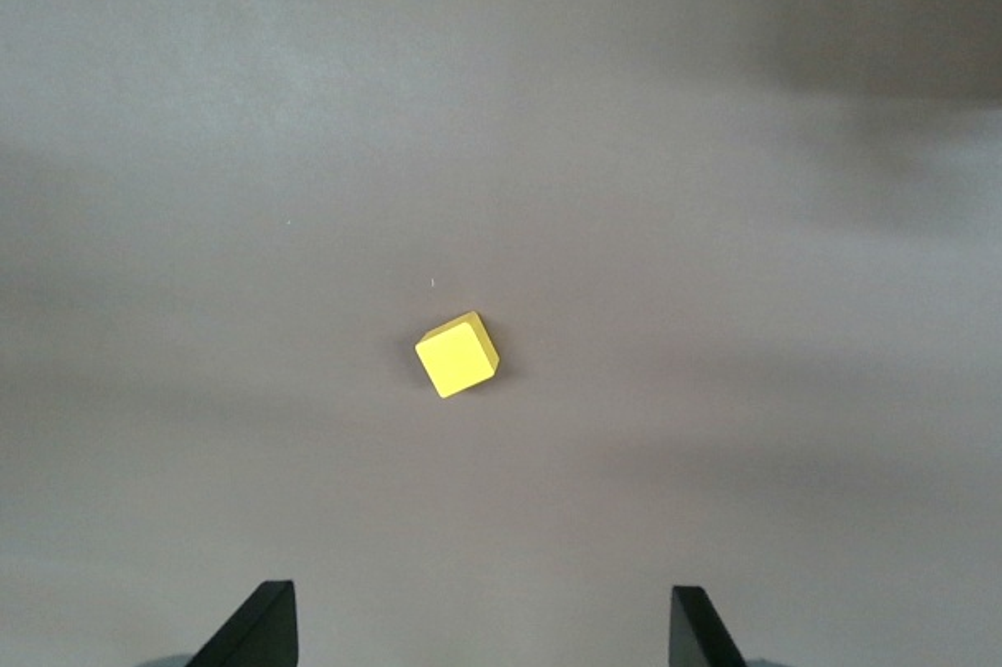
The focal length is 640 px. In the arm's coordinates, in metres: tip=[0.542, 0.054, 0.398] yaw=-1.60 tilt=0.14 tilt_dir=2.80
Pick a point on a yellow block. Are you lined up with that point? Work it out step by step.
Yellow block: pixel (455, 351)
Going straight down, the gripper lands at: (533, 325)
Error right in the image: about -0.061 m
Error up in the image: about -0.011 m
Image right, in the arm's axes = (cos(yaw), sin(yaw)) = (cos(-1.60), sin(-1.60)) = (-0.029, -1.000)
Image up, in the arm's axes = (-sin(yaw), cos(yaw)) = (1.000, -0.029)
Move = error right * image right + error up * image up = -0.061 * (-0.029, -1.000) + (-0.011) * (1.000, -0.029) = (-0.009, 0.061) m
Target = tip + move = (0.542, 0.054) + (-0.009, 0.061) = (0.533, 0.115) m
Length of the move = sqrt((-0.009)^2 + 0.061^2) = 0.062 m
Lined up (within 0.02 m)? 0.062 >= 0.02, so no
